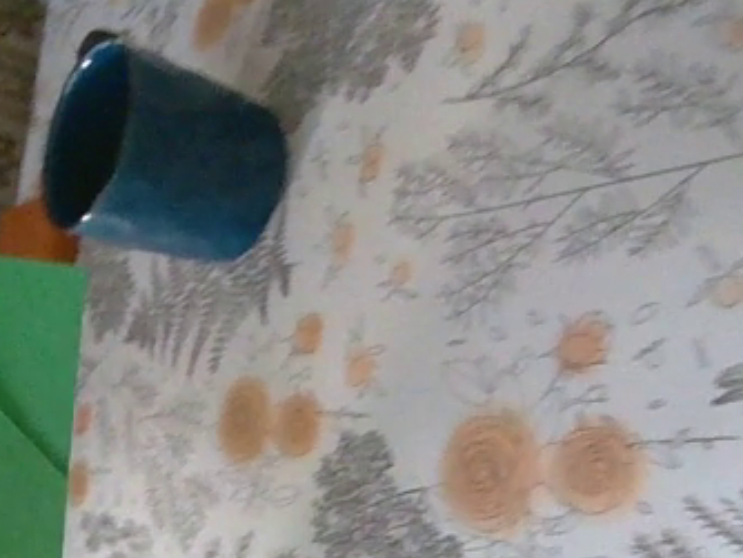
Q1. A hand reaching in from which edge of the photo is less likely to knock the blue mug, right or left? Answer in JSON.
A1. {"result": "right"}

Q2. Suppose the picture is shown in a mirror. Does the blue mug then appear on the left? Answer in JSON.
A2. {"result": "no"}

